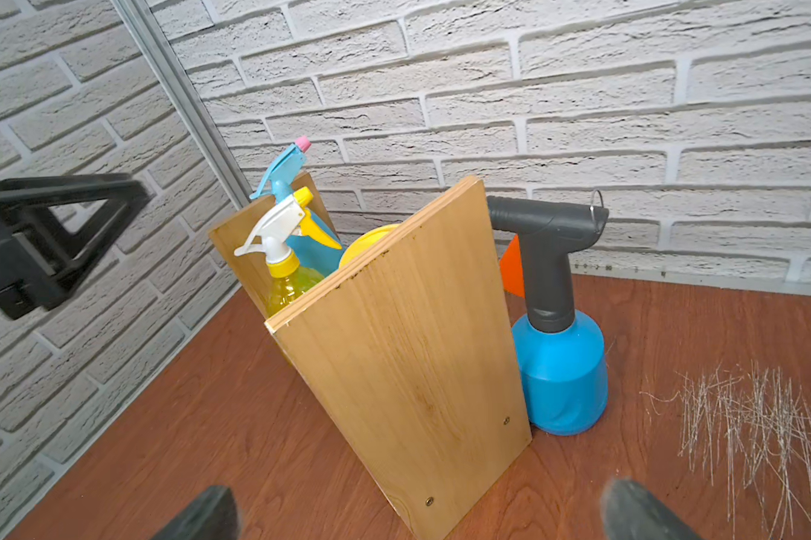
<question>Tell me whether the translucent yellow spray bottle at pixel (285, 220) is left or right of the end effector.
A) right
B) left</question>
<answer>B) left</answer>
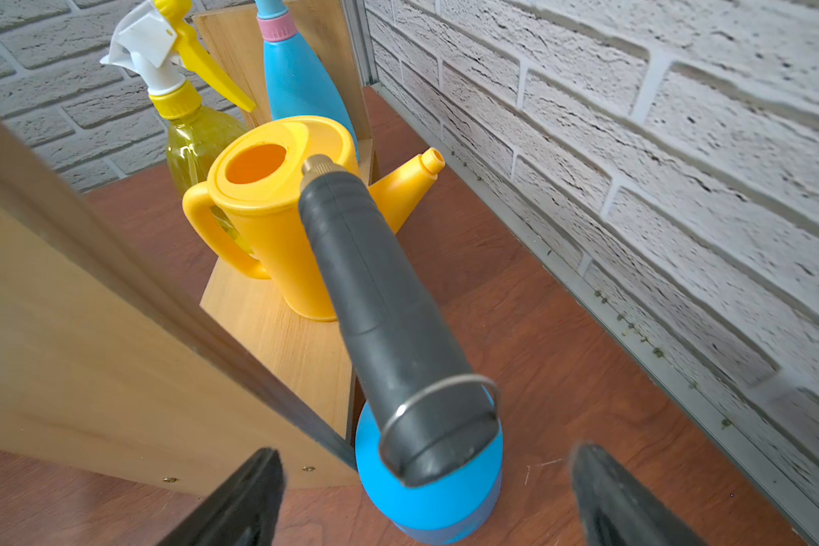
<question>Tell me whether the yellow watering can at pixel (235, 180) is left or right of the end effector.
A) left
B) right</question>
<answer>A) left</answer>
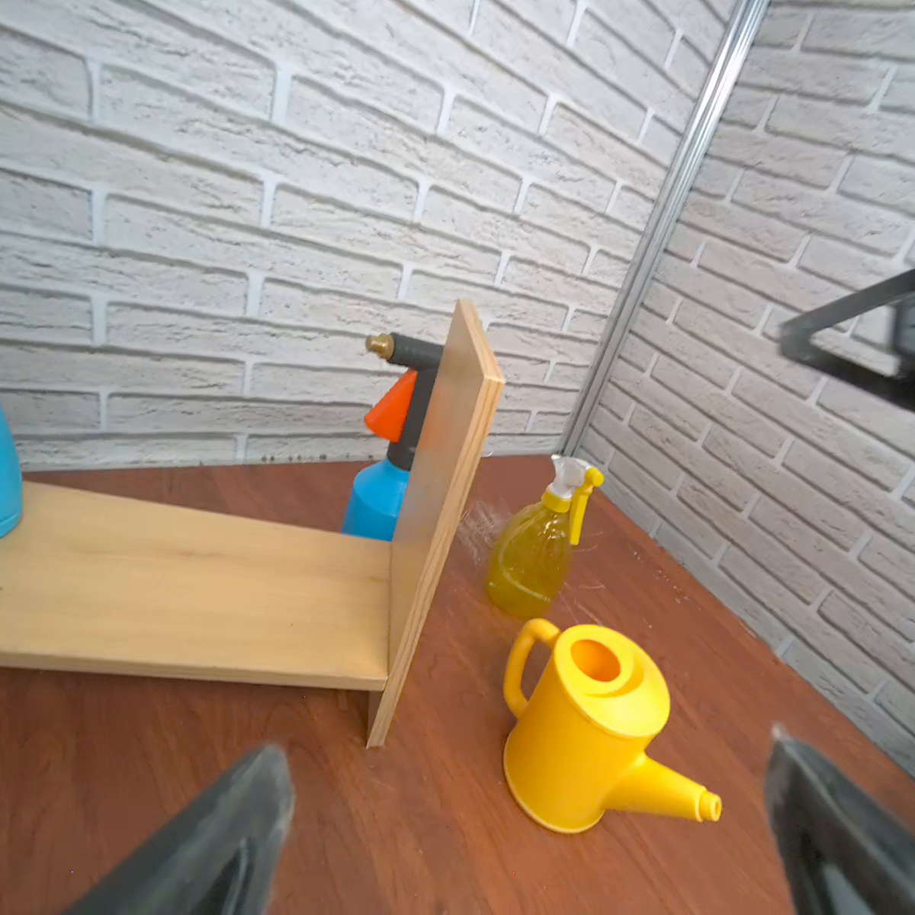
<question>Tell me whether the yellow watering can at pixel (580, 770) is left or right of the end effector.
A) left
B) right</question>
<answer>B) right</answer>
